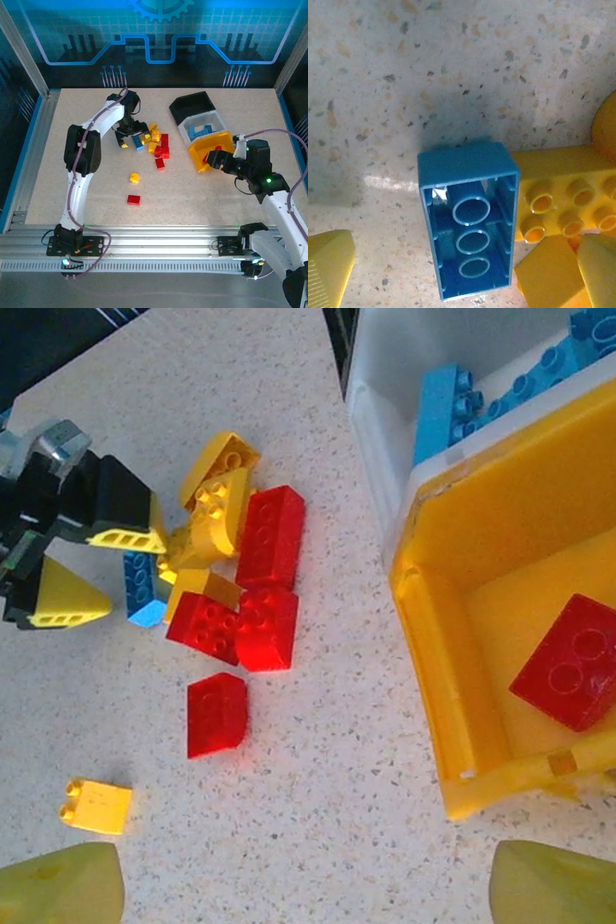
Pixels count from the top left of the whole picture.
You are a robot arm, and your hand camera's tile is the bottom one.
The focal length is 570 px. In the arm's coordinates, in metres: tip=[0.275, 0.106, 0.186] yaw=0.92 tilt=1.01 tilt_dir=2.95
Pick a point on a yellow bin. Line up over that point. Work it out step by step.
Yellow bin: at (453, 597)
Spot straight below the gripper: (558, 883)
Offset right in the image ≈ -0.021 m
Offset up in the image ≈ 0.128 m
Image right, in the arm's axes = (cos(yaw), sin(yaw)) = (cos(0.92), sin(0.92)) = (0.606, 0.796)
Image up, in the arm's axes = (-sin(yaw), cos(yaw)) = (-0.796, 0.606)
Move = offset right × image right + offset up × image up = -0.021 × (0.606, 0.796) + 0.128 × (-0.796, 0.606) = (-0.115, 0.061) m
Target = tip + move = (0.275, 0.106) + (-0.115, 0.061) = (0.160, 0.167) m
Distance to move = √((-0.115)² + 0.061²) = 0.130 m
Already lined up (within 0.02 m)? 0.130 ≥ 0.02, so no
